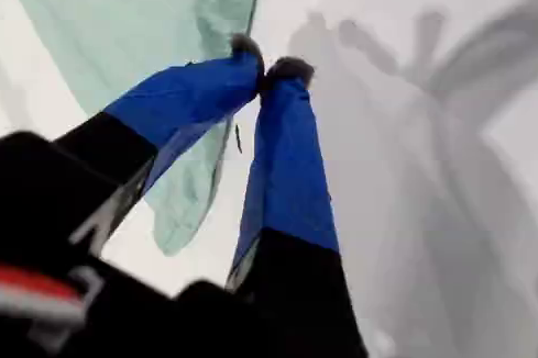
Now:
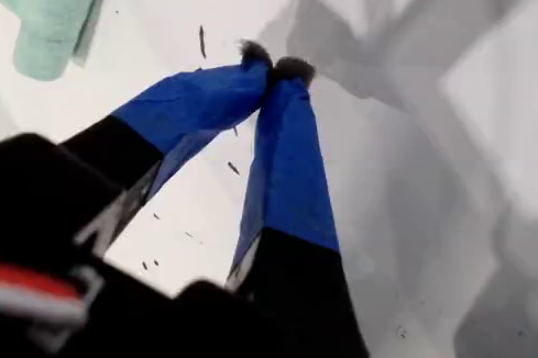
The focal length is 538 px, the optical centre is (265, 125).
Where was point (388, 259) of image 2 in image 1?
[406, 340]
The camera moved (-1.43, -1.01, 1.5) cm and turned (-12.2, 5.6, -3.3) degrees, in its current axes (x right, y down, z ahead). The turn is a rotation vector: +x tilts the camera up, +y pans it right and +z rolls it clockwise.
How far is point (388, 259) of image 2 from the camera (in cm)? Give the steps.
Same point in image 1: (406, 340)
Lens distortion: small
Corrected for the turn = (406, 340) rotated by (12.2, -5.6, 3.3) degrees = (336, 219)
Disparity in x = 336 - 388 = -52 px
Pixels from centre = 336 - 265 = 71 px
Depth = (focal length × move right - pixels from centre × move ahead) / disparity = (538 × (-1.43) - 71 × 1.5) / (-52) = (-769.34 - 106.5) / (-52) = -875.84 / (-52) = 16.8 cm
